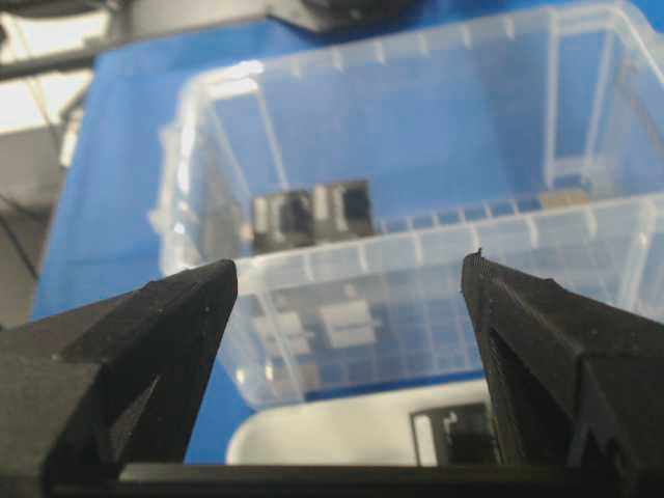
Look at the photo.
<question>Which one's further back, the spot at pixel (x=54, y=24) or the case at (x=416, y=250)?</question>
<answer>spot at pixel (x=54, y=24)</answer>
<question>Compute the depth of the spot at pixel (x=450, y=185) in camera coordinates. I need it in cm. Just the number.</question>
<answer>58.2</answer>
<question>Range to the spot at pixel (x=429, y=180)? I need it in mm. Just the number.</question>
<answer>582</answer>
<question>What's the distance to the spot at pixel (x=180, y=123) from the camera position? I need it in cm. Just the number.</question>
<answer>46.8</answer>
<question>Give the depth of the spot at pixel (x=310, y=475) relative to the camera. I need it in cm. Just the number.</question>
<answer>7.5</answer>
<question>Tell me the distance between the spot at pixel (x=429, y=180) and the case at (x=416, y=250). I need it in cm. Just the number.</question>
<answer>23.4</answer>
